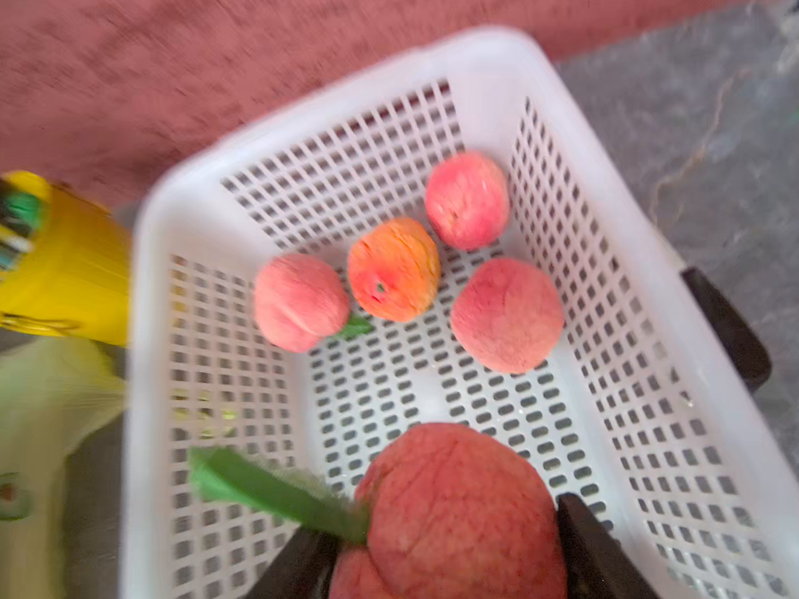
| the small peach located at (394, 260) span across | 6.3 centimetres. |
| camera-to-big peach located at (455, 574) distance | 7.0 centimetres. |
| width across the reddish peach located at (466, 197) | 5.6 centimetres. |
